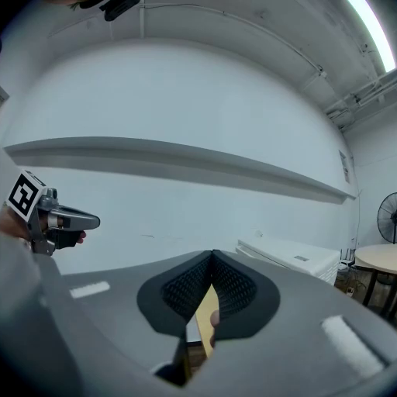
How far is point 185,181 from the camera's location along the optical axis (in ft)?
2.40

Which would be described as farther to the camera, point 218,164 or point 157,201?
point 218,164

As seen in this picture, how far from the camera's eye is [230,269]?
85 millimetres

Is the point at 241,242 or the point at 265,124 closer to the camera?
the point at 241,242

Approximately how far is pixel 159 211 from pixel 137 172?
27.5 centimetres

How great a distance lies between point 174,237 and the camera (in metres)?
0.69

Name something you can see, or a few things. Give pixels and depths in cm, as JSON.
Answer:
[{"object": "oven", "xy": [295, 257], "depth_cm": 30.7}]

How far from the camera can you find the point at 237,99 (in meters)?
0.70

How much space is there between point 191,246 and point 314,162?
4.448ft

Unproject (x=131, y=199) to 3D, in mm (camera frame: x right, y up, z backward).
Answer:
(-400, -4, -664)

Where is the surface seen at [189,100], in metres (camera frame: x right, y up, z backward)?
(-0.075, 0.631, -0.626)

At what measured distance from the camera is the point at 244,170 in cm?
81.8

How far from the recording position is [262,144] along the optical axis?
682 millimetres

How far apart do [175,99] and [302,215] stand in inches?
57.24

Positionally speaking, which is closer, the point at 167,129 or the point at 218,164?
the point at 167,129

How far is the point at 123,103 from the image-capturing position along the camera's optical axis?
0.55 meters

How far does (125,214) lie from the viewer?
2.134 ft

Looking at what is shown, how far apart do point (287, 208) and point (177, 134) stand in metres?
1.05
